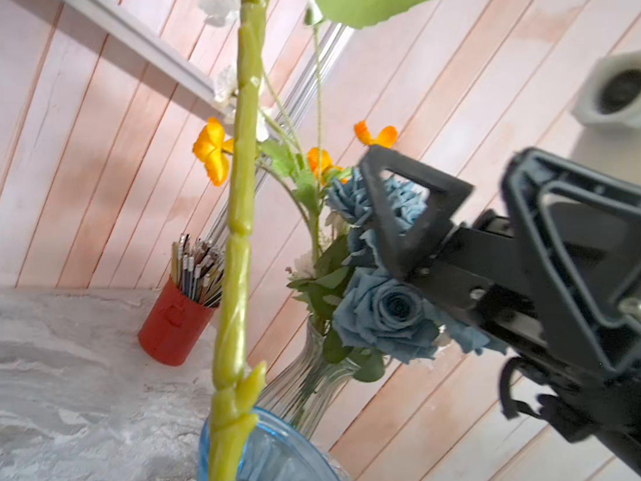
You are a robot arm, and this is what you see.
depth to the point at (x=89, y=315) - 54.7 centimeters
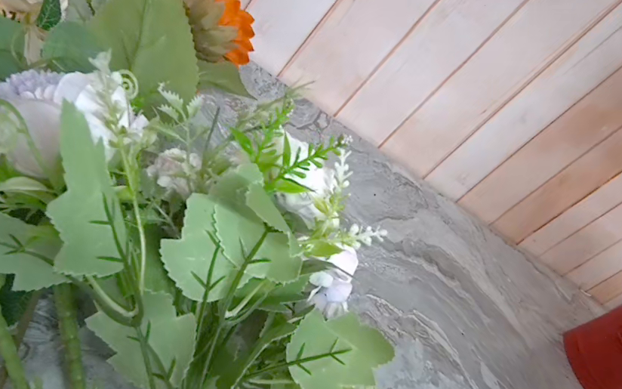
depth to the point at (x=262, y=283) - 22.8 centimeters
